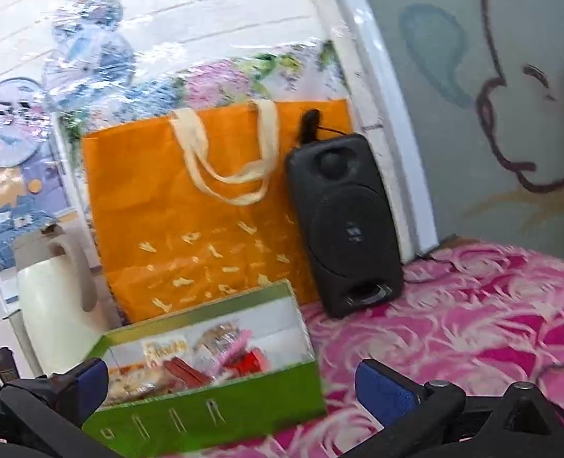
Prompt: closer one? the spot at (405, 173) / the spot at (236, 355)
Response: the spot at (236, 355)

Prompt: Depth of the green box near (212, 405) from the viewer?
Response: about 28 centimeters

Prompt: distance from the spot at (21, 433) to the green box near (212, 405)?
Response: about 24 centimeters

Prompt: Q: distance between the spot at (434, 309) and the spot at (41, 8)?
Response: about 78 centimeters

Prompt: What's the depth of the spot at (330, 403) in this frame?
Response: about 31 centimeters

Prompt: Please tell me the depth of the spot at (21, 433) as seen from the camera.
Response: about 6 centimeters

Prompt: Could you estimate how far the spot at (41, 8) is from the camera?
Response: about 50 centimeters

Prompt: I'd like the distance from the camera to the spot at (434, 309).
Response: about 43 centimeters

